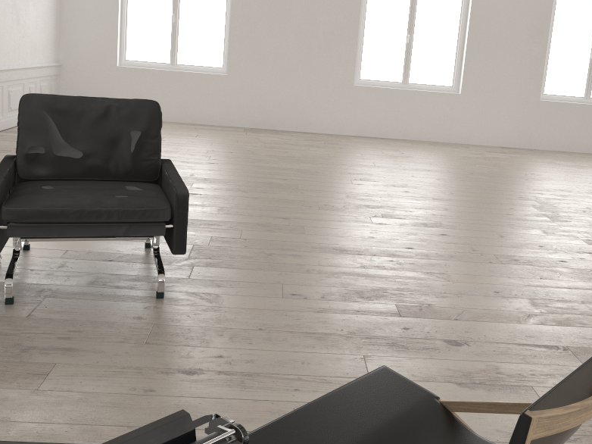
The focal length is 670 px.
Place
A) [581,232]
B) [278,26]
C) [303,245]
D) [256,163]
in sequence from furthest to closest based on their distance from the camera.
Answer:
[278,26], [256,163], [581,232], [303,245]

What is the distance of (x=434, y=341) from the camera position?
3311 millimetres

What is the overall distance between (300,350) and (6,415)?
48.5 inches

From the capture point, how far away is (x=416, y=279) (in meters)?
4.19

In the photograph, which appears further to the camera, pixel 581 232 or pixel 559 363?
pixel 581 232

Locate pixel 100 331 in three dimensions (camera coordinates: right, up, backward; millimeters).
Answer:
(-896, -497, -3164)

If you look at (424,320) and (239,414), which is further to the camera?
(424,320)

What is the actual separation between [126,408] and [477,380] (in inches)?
57.7

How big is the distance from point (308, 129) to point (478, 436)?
366 inches

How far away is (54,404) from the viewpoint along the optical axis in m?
2.55

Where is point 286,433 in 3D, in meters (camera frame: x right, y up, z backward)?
(-0.02, -0.53, -1.73)

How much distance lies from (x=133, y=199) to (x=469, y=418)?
191cm

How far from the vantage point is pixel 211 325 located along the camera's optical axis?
10.9ft

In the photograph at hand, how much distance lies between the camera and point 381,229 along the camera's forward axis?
5285 mm

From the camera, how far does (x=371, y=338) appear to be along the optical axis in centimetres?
329

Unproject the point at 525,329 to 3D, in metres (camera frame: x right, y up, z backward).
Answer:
(1.21, -0.56, -3.53)

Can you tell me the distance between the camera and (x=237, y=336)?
321cm

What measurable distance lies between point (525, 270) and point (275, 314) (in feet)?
6.40

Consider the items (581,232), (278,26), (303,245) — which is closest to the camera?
(303,245)

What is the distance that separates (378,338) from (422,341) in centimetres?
22

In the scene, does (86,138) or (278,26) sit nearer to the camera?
(86,138)

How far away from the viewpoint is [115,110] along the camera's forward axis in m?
4.02

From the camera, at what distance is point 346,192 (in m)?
6.55
